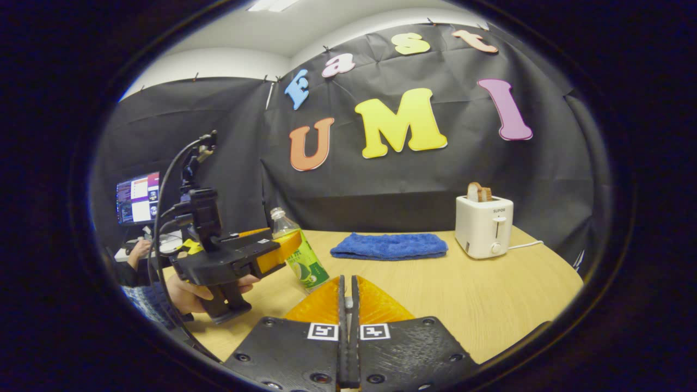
Q1. Length of the straight line joining the surface at (249, 125) and the surface at (358, 130)? Reply in plain English.
A1. About 0.926 meters.

Q2. Length of the straight line joining the surface at (297, 121) and the surface at (437, 79)? Reply in plain English.
A2. About 0.834 meters.

Q3. Length of the straight line joining the surface at (225, 156) and the surface at (404, 112)? Reply in plain English.
A3. About 1.143 meters.

Q4. Please report the distance between the lens and the surface at (249, 125). Reply in plain English.
A4. About 1.052 meters from the camera.

Q5. please estimate depth for the surface at (358, 130)
Reply in plain English.
A5. Depth: 0.722 meters.

Q6. quick q: the surface at (437, 79) under 1.1 meters from the cam? True or false?
A6. true

Q7. For this image, is the camera closer to the surface at (457, 106) or not, when compared with the surface at (225, 156)? True or false?
A7. true

